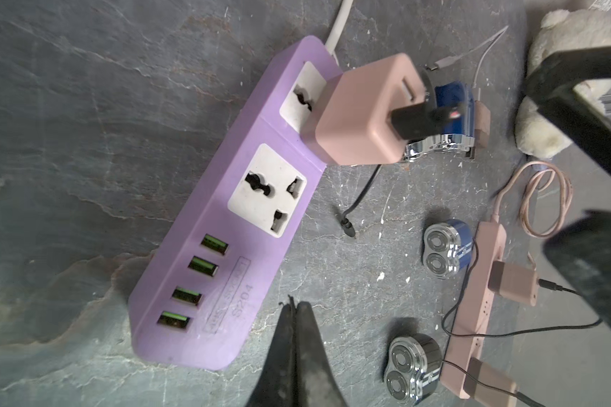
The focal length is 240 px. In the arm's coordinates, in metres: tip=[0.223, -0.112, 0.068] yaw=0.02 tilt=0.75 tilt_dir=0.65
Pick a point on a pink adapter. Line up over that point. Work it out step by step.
Pink adapter: at (358, 116)
Spot straight below the gripper: (262, 292)
Gap right in the image: about 0.021 m
Gap up in the image: about 0.076 m
Image right, in the arm's axes = (cos(yaw), sin(yaw)) = (cos(0.02), sin(0.02)) = (1.000, 0.020)
Image up, in the arm's axes = (-sin(yaw), cos(yaw)) = (-0.020, 1.000)
Move = gap right * image right + gap up * image up = 0.021 * (1.000, 0.020) + 0.076 * (-0.020, 1.000) = (0.019, 0.076) m
Target = tip + move = (0.223, -0.112) + (0.019, 0.076) = (0.242, -0.036) m
Distance to move = sqrt(0.019^2 + 0.076^2) = 0.078 m
Lined up already (within 0.02 m)? 0.078 >= 0.02, so no
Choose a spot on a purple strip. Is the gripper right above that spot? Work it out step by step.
Purple strip: at (214, 276)
Spot straight below the gripper: (262, 292)
Gap right in the image: about -0.024 m
Gap up in the image: about 0.013 m
Image right, in the arm's axes = (cos(yaw), sin(yaw)) = (cos(0.02), sin(0.02)) = (1.000, 0.020)
Image up, in the arm's axes = (-sin(yaw), cos(yaw)) = (-0.020, 1.000)
Move = gap right * image right + gap up * image up = -0.024 * (1.000, 0.020) + 0.013 * (-0.020, 1.000) = (-0.024, 0.013) m
Target = tip + move = (0.223, -0.112) + (-0.024, 0.013) = (0.199, -0.099) m
Distance to move = sqrt((-0.024)^2 + 0.013^2) = 0.027 m
Lined up (within 0.02 m)? 0.027 >= 0.02, so no
